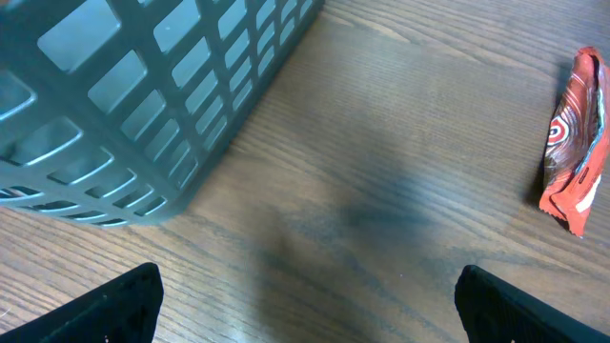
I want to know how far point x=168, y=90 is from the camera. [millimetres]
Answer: Its depth is about 137 mm.
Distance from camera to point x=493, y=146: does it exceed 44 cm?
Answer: no
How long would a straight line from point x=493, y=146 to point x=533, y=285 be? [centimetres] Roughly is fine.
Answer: Best guess: 11 cm.
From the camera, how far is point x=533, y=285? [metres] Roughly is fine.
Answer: 0.22 m.
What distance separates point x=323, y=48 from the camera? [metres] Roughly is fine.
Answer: The camera is 0.30 m from point x=323, y=48.
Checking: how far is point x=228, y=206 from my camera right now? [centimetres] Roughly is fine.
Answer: Roughly 24 cm.
